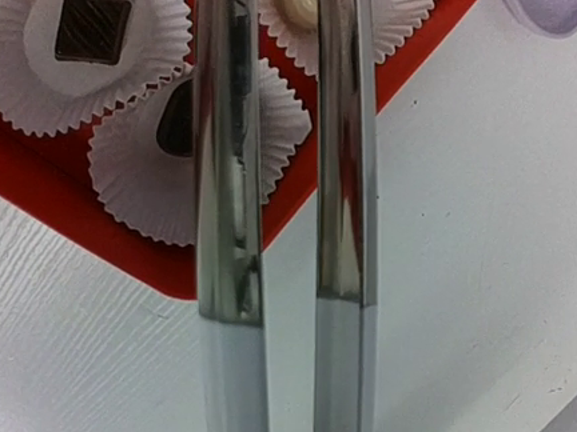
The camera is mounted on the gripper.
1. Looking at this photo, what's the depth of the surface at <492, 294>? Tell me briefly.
About 11.0 inches.
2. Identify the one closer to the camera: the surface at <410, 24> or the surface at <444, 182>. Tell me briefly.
The surface at <410, 24> is closest.
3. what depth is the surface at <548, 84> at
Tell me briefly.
Roughly 9.1 inches from the viewpoint.
